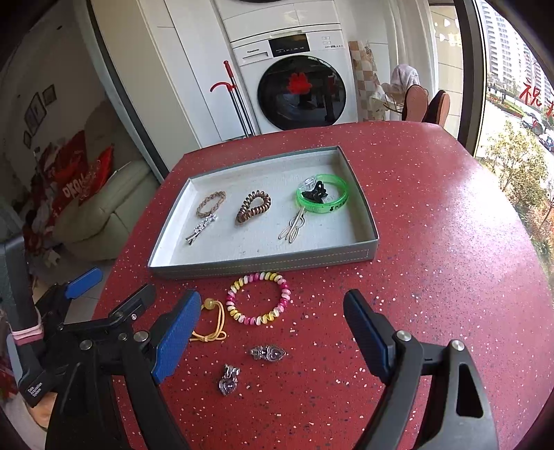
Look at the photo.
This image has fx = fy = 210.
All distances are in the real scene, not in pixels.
* **distance pixel (206, 59) to pixel (271, 357):** 1328 mm
* **distance pixel (252, 356) to pixel (269, 331):** 31 mm
* **distance pixel (335, 173) to pixel (357, 257):** 172 mm
* **distance camera to pixel (271, 357):** 179 mm
